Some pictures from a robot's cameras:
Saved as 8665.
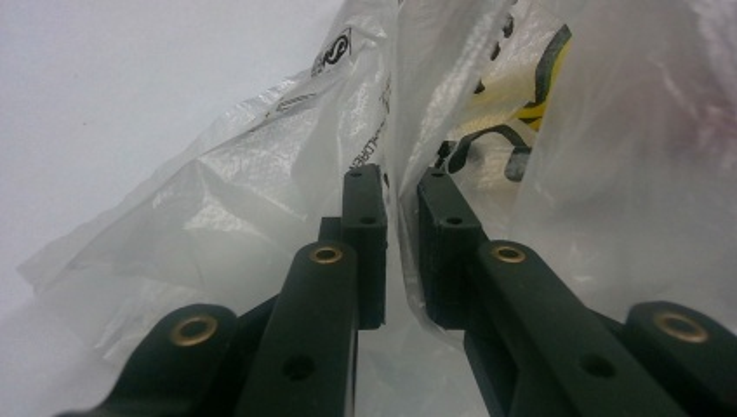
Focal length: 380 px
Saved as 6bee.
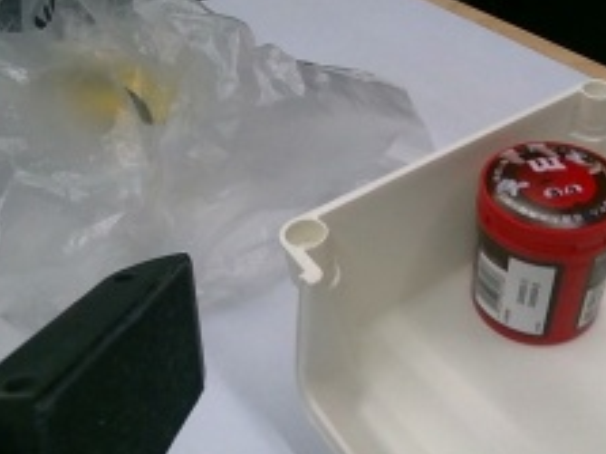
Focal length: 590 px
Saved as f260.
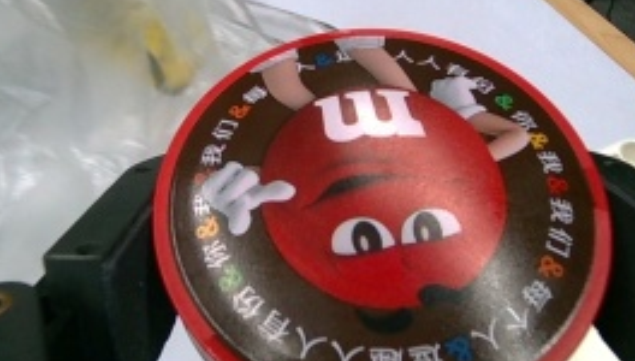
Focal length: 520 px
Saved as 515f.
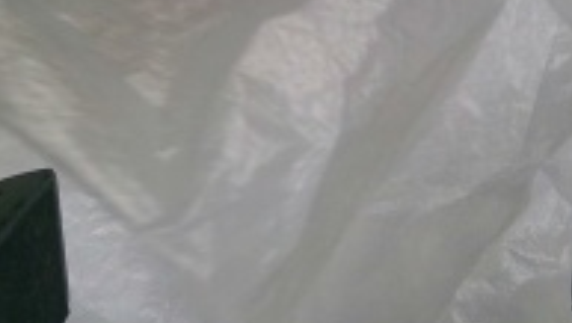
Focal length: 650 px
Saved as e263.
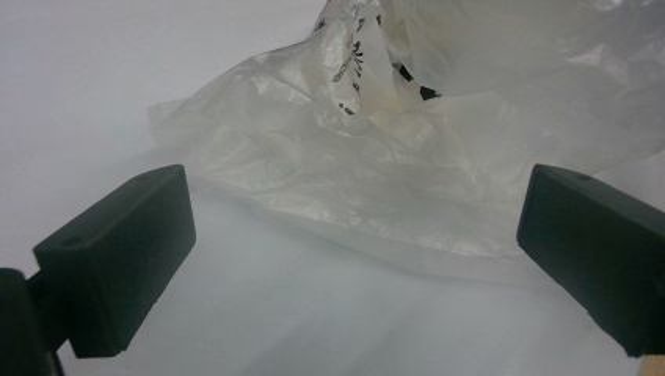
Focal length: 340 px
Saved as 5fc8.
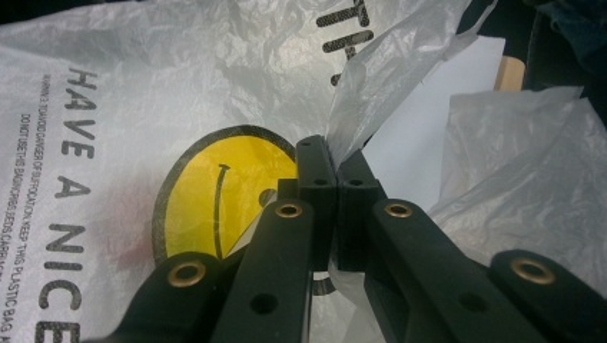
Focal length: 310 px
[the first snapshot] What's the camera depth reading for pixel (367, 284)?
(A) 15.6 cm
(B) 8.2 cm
(B)
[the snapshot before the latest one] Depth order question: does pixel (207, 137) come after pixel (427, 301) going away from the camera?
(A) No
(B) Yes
(B)
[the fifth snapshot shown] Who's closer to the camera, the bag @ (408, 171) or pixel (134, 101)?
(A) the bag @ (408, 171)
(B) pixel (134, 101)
(A)
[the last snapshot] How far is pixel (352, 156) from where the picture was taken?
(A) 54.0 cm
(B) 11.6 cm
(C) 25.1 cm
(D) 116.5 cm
(B)
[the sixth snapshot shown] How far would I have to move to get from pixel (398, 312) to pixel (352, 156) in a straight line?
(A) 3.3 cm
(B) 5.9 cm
(B)
